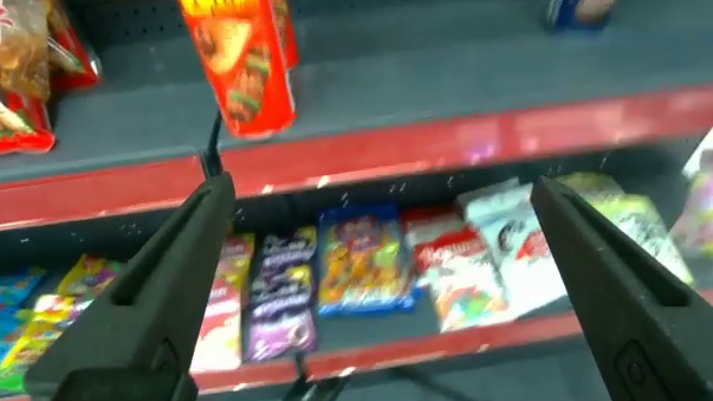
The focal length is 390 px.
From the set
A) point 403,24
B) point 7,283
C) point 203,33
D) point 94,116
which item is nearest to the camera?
point 203,33

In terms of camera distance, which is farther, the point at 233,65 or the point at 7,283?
the point at 7,283

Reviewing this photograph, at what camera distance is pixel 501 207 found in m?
0.726

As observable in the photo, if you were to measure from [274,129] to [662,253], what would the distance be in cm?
71.9

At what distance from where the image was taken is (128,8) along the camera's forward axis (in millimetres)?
516

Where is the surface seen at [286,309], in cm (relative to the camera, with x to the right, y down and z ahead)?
(-11.6, 18.2, 64.8)

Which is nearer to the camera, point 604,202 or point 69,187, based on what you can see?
point 69,187

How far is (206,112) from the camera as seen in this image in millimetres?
374

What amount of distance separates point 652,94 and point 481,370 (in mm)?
799

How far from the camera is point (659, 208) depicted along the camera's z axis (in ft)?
2.523

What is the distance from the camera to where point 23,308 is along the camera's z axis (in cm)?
73.3

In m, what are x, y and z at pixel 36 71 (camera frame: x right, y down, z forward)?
(-0.327, -0.132, 0.397)

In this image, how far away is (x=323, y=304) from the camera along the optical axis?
0.637 metres

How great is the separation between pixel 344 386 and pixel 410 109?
80.2 centimetres

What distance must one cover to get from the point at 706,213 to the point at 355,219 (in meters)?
0.601

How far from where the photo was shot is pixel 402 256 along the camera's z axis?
69.6 cm

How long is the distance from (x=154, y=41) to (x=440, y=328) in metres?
0.598

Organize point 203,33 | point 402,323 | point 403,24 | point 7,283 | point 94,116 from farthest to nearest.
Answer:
1. point 7,283
2. point 402,323
3. point 403,24
4. point 94,116
5. point 203,33

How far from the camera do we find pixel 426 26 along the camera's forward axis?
1.597 ft

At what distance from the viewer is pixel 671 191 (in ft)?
2.620

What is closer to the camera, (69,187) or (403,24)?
(69,187)

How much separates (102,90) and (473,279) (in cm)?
59.2

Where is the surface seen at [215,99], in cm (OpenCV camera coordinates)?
(-14.1, -10.1, 39.0)
